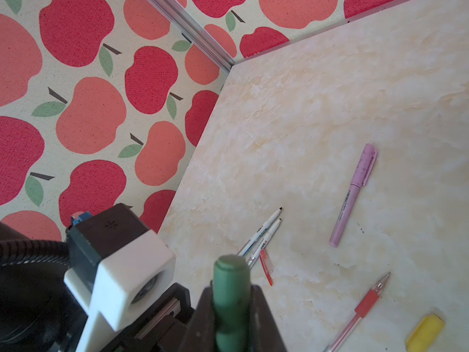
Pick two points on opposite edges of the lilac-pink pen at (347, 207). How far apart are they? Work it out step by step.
True size ~ 13.6 cm
Opposite edges: (332, 246), (373, 146)
Size in the image = sqrt((373 - 332)**2 + (246 - 146)**2) = 108 px
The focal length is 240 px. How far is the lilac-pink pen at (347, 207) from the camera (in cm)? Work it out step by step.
Depth = focal length * true size / size in the image = 240 * 13.6 / 108 = 30.2 cm
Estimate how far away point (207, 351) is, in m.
0.07
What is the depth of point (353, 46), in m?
0.44
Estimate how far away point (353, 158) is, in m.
0.35
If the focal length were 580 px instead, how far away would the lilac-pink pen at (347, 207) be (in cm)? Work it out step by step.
Depth = focal length * true size / size in the image = 580 * 13.6 / 108 = 73.0 cm
